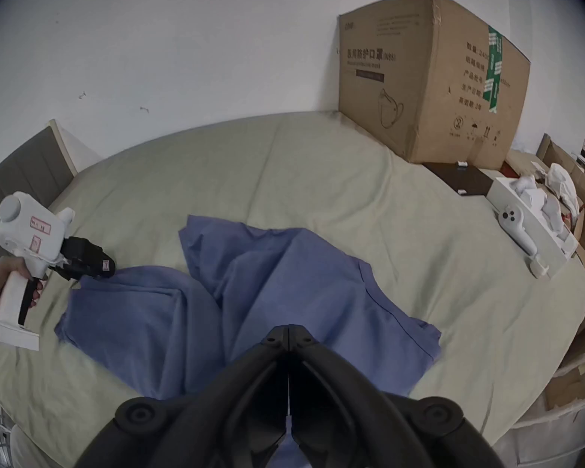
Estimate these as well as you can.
Input: Tell me how far it is between pixel [411, 353] and pixel [355, 289].
A) 20.9 cm
B) 4.6 cm
C) 9.8 cm
Output: C)
Input: the depth at pixel [290, 333]?
A) 9.6 cm
B) 16.5 cm
C) 5.6 cm
D) 28.5 cm
Output: A)
Input: What is the Euclidean distance between pixel [290, 333] and pixel [387, 231]?
A) 16.0 cm
B) 27.6 cm
Output: B)
Input: I need to know: is pixel [411, 353] nearer the camera than pixel [387, 231] is?
A) No
B) Yes
Output: B)
